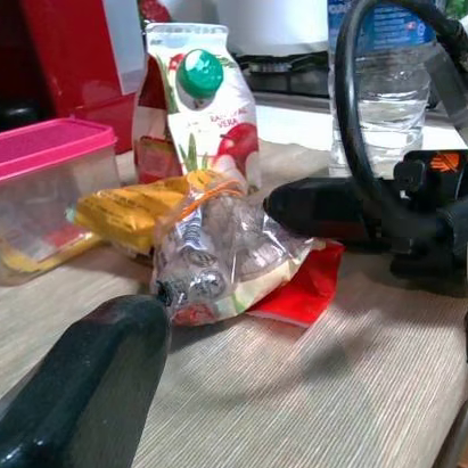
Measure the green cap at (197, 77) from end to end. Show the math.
Actual span ≈ 3.0 cm
Edges: (188, 92), (213, 54)
Span in pixels = √((213 − 188)² + (92 − 54)²) = 45 px
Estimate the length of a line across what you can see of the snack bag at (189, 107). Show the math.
Actual span ≈ 7.7 cm
Edges: (136, 107), (254, 107)
Span in pixels = 254 − 136 = 118 px
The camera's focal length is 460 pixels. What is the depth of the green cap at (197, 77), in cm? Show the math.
Depth = focal length × actual span / span in pixels = 460 × 3.0 / 45 = 30.7 cm
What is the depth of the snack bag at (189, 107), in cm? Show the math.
Depth = focal length × actual span / span in pixels = 460 × 7.7 / 118 = 30.0 cm
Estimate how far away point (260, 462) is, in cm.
15.0
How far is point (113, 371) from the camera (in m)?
0.069
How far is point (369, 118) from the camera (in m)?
0.267
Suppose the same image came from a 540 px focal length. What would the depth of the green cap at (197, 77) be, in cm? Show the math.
Depth = focal length × actual span / span in pixels = 540 × 3.0 / 45 = 36.0 cm
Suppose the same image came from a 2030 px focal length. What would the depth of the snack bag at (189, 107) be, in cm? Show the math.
Depth = focal length × actual span / span in pixels = 2030 × 7.7 / 118 = 132.5 cm
